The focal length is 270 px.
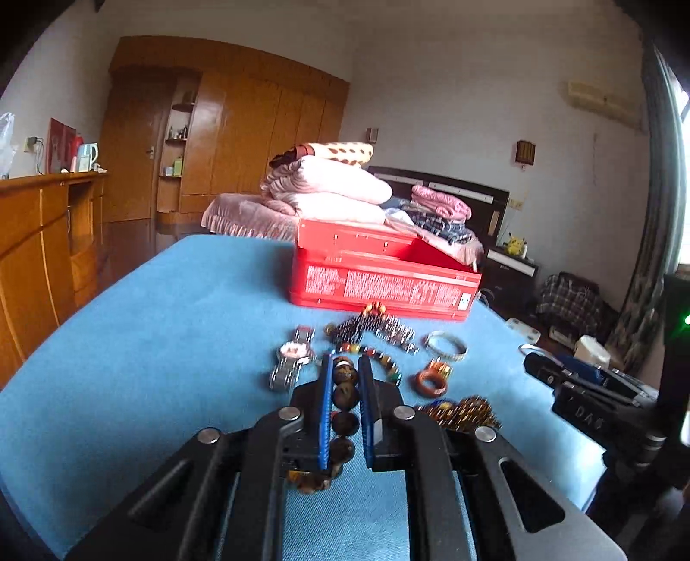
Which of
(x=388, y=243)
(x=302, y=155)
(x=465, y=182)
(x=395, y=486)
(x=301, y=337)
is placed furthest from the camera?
(x=465, y=182)

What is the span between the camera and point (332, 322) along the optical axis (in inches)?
11.02

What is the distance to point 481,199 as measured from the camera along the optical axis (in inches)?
90.45

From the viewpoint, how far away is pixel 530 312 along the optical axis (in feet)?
6.382

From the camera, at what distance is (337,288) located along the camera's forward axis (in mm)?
296

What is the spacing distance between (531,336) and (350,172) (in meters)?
1.635

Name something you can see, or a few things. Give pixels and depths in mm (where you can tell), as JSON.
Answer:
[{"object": "blue tabletop", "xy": [151, 345], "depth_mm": 176}, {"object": "watch", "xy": [293, 354], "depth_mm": 204}, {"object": "brown wooden bead bracelet", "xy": [345, 395]}]

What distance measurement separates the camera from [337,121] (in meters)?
3.569

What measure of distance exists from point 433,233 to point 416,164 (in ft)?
4.955

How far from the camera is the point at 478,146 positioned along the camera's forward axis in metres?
2.223

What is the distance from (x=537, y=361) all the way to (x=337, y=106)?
176.22 inches

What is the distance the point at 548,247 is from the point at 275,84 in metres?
3.831

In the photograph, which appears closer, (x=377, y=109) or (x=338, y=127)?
(x=377, y=109)

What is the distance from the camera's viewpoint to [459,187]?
96.78 inches

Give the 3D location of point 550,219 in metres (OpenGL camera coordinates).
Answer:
(1.900, 0.694, -1.837)

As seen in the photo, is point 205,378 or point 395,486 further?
point 205,378

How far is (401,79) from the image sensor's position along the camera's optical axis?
2680mm

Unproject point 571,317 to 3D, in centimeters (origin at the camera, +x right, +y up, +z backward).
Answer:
(184.9, -19.2, -156.4)
